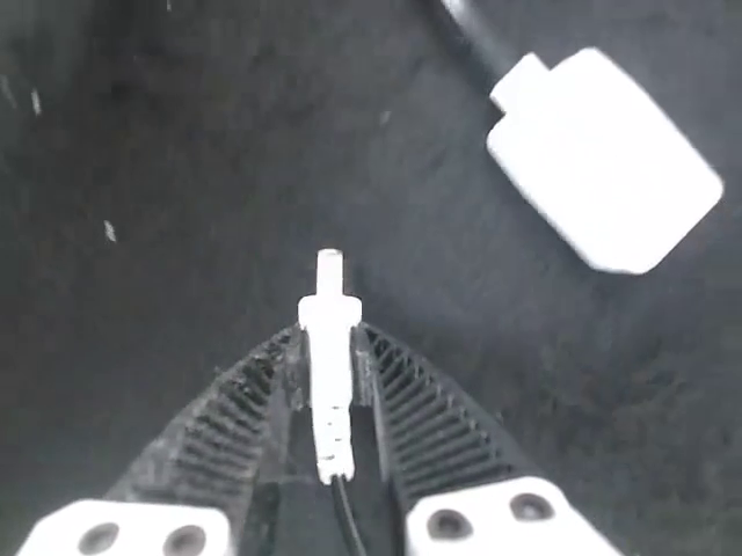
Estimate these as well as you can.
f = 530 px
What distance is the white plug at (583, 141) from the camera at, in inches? 4.7 inches
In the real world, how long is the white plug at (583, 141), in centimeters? 5.5 centimeters
